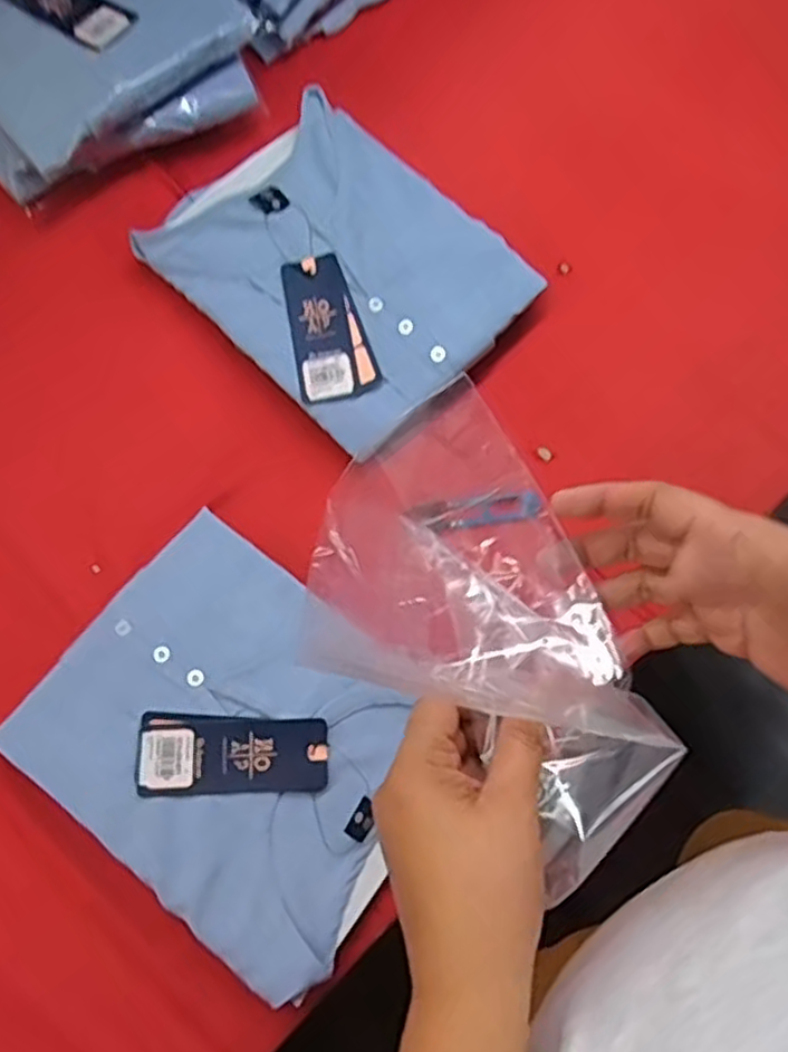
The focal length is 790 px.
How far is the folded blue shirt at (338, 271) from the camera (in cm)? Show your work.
Edge pixels: (234, 169), (457, 375)
Physical size ≈ 24.2 cm
Apparent size = √((457 - 234)² + (375 - 169)²) = 304 px
Distance from the camera = focal length × physical size / apparent size = 790 × 24.2 / 304 = 62.9 cm
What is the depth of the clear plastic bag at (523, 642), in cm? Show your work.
Edge pixels: (351, 463), (611, 851)
Physical size ≈ 23.5 cm
Apparent size = √((611 - 351)² + (851 - 463)²) = 467 px
Distance from the camera = focal length × physical size / apparent size = 790 × 23.5 / 467 = 39.8 cm
